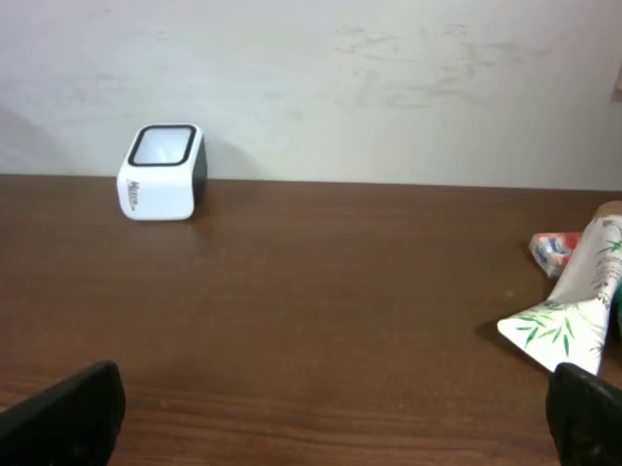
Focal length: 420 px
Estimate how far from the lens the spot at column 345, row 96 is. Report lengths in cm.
I'd estimate 57.7 centimetres.
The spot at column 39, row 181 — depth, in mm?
About 652 millimetres.
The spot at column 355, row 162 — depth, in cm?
That's 62.1 centimetres.
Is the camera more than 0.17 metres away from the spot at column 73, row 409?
No
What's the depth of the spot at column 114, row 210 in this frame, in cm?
I'd estimate 56.4 centimetres.
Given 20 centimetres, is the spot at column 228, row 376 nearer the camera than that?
No
